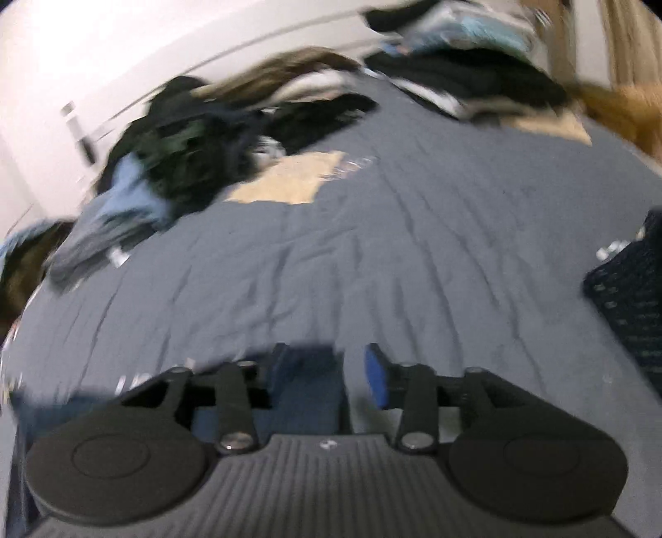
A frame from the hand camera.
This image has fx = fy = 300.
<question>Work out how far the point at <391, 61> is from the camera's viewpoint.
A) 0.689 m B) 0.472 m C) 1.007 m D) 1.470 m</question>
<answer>A)</answer>
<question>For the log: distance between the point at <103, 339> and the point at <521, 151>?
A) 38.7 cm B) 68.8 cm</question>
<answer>B)</answer>
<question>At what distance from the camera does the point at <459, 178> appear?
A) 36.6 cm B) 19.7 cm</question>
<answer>A)</answer>
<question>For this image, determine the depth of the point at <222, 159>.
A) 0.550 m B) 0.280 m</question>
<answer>A)</answer>
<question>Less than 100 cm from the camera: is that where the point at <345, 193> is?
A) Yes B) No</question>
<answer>A)</answer>
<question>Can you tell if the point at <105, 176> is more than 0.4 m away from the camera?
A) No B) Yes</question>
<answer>B)</answer>
